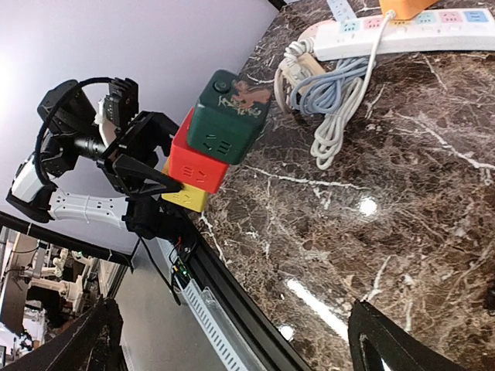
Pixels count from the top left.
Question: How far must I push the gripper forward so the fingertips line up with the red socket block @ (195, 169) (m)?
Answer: 0.180 meters along the approach axis.

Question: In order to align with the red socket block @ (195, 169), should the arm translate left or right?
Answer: Left, I think.

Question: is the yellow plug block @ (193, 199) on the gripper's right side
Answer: No

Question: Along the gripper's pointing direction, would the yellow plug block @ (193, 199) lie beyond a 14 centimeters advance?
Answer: Yes

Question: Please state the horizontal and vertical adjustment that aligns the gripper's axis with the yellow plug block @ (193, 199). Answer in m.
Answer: Go 0.055 meters left and 0.058 meters down.

